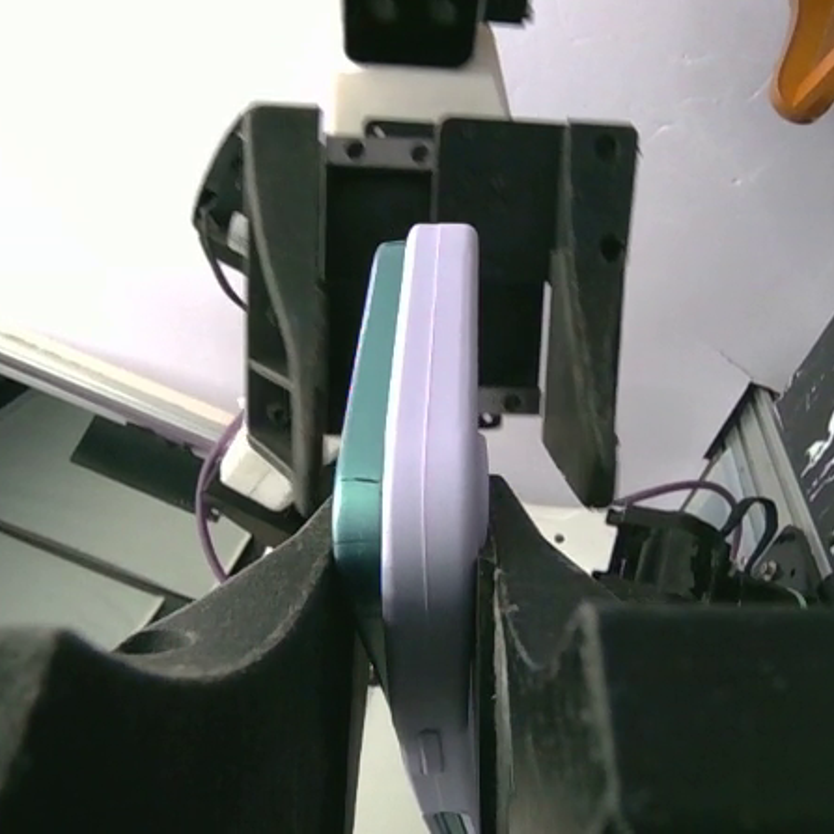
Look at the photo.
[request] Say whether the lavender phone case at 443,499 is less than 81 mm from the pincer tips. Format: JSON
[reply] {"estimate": true}
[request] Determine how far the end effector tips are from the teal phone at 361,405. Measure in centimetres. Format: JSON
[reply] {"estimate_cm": 4}
